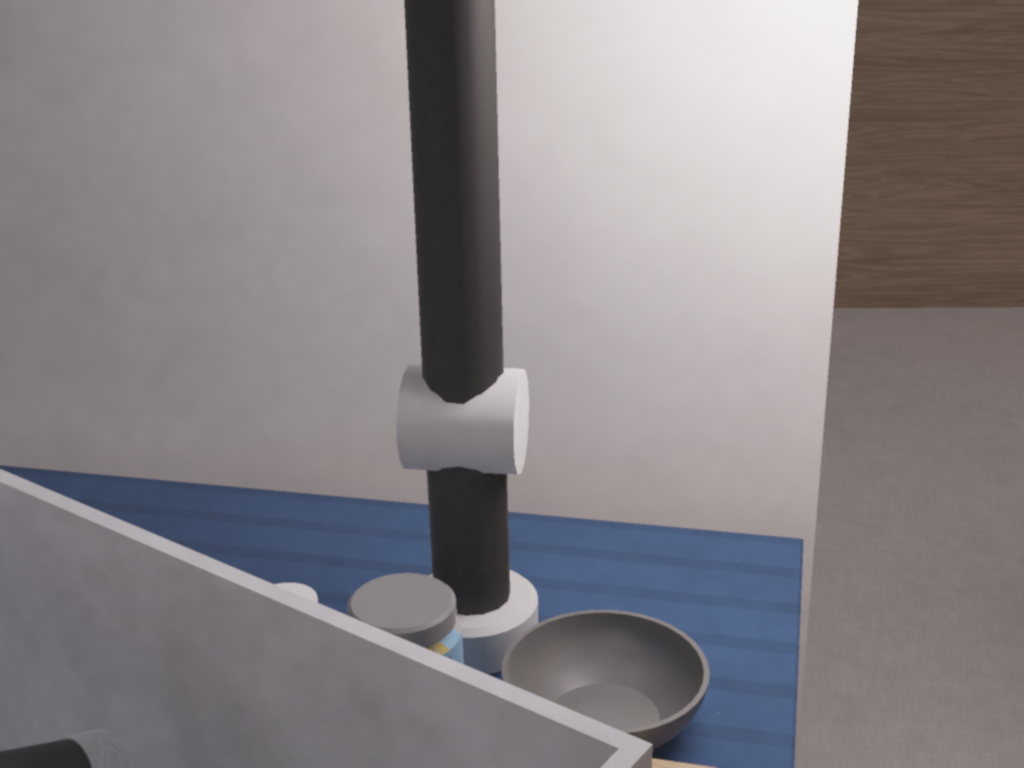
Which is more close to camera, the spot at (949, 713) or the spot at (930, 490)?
the spot at (949, 713)

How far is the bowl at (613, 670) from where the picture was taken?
75.7 cm

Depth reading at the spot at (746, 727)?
71.9 cm

